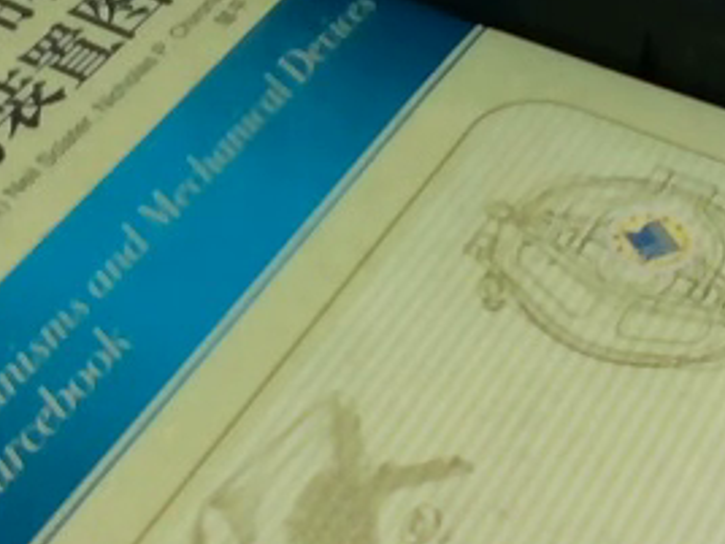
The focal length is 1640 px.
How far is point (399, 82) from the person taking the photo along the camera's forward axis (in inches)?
14.27

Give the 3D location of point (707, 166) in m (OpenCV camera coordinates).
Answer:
(0.072, -0.022, 0.345)

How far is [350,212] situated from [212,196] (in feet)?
0.095

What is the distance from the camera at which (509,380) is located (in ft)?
1.005

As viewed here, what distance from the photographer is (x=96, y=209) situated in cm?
33.5

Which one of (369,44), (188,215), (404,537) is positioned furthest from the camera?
(369,44)

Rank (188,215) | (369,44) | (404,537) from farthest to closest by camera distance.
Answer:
(369,44) → (188,215) → (404,537)

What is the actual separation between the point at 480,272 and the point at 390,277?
0.058 ft

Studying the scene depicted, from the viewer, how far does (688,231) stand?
1.089ft

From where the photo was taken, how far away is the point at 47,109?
356 mm

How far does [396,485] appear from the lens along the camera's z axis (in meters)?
0.290

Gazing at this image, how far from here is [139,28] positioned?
1.227 feet

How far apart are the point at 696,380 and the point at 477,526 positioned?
0.176ft

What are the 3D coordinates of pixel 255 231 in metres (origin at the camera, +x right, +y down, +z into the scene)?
(-0.022, -0.008, 0.331)

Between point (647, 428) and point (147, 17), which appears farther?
point (147, 17)

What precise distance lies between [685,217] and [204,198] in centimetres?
9.9

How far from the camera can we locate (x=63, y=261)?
1.066ft

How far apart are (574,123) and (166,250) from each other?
93 mm

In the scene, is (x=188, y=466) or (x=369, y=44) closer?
(x=188, y=466)

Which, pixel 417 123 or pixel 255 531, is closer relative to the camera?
pixel 255 531

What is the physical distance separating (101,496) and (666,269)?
0.119 metres

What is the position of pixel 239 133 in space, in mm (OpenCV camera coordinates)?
(-26, -29, 351)

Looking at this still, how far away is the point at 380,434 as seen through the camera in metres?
0.297
